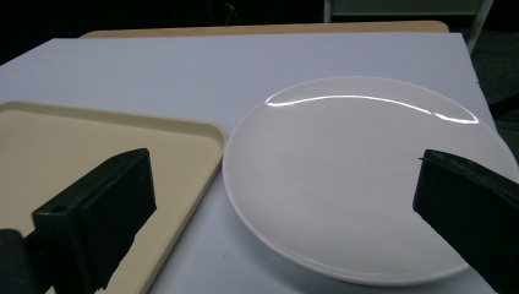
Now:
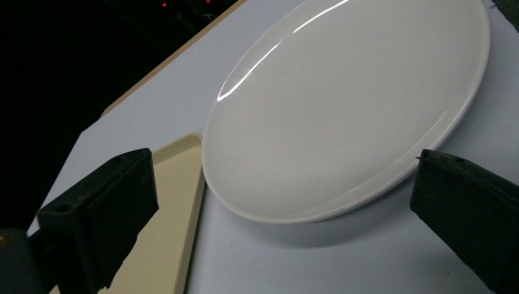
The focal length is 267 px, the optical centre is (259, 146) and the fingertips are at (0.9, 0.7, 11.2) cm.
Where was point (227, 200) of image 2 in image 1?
[239, 207]
